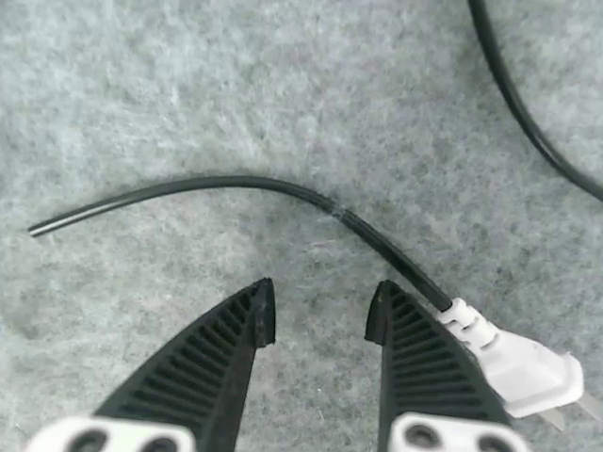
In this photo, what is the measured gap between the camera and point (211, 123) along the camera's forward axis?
0.12 m

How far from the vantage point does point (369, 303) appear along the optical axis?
131mm

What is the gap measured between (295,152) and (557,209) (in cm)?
8.2

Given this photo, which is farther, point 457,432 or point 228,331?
point 228,331

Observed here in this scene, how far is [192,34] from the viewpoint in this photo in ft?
0.39

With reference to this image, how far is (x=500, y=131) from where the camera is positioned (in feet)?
0.41

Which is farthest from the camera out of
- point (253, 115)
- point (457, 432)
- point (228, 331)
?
point (253, 115)

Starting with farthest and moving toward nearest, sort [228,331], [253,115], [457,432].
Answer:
[253,115] > [228,331] > [457,432]

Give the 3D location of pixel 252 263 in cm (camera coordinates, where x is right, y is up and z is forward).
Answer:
(-1.7, -1.1, 12.7)

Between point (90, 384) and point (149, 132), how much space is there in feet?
0.26

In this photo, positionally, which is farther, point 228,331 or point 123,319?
point 123,319

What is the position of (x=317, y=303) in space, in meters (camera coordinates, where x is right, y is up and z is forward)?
(0.002, -0.024, 0.130)

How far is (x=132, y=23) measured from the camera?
116 millimetres

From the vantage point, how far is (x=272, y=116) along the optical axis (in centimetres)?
12.1

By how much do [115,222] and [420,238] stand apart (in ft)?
0.30

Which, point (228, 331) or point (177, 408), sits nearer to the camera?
point (177, 408)

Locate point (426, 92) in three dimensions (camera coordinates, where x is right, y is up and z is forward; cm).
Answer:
(3.3, 3.9, 12.3)

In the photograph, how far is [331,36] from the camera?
0.12m

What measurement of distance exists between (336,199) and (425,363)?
53 mm

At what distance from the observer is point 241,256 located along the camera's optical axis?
12.6 cm

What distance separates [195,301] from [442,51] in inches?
4.04

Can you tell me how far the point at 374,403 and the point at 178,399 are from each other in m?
0.07

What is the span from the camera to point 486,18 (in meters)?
0.12
